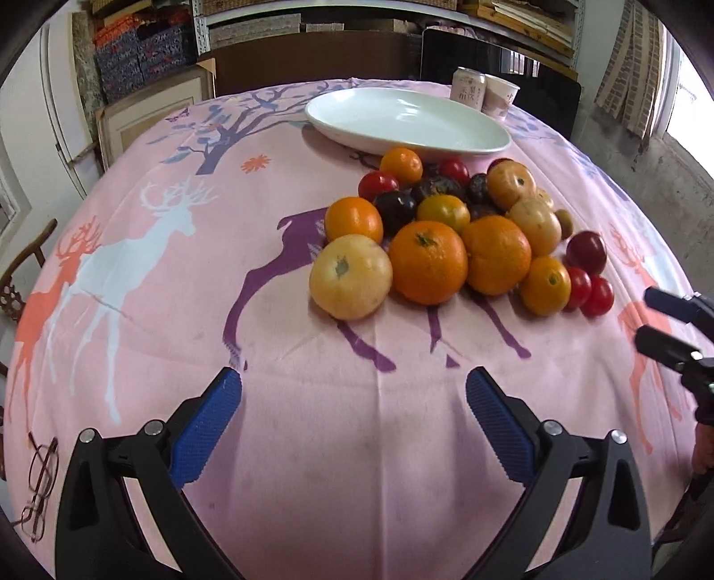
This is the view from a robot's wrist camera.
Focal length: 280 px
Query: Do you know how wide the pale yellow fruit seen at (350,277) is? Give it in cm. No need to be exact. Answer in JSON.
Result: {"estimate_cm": 4}
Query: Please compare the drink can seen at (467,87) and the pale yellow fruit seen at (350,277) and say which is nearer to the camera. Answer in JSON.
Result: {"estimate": "pale yellow fruit"}
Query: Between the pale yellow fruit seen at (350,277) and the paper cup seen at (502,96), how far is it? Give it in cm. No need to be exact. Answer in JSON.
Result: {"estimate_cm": 51}
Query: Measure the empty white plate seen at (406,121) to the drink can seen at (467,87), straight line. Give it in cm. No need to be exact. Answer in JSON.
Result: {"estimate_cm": 19}
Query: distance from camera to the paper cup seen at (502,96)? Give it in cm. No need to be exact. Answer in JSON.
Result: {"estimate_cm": 36}
